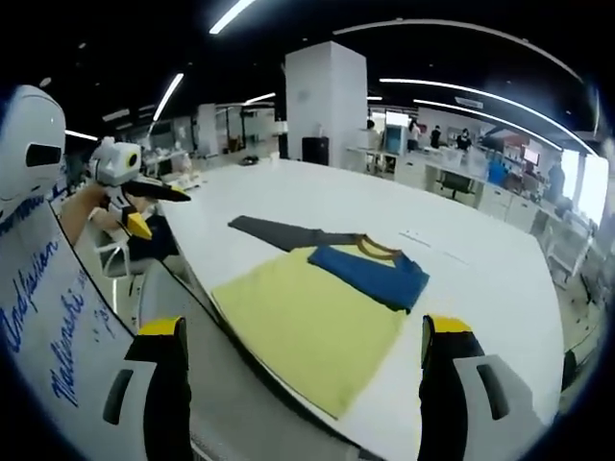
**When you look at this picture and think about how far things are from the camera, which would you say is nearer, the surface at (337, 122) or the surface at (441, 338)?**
the surface at (441, 338)

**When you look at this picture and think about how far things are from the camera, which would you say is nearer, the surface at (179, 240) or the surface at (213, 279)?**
the surface at (213, 279)

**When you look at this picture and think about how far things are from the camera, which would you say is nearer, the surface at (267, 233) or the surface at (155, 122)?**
the surface at (267, 233)

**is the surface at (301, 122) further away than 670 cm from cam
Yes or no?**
no

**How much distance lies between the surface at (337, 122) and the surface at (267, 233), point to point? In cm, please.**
roughly 273.2 cm

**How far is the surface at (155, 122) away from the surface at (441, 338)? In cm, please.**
roughly 719.4 cm

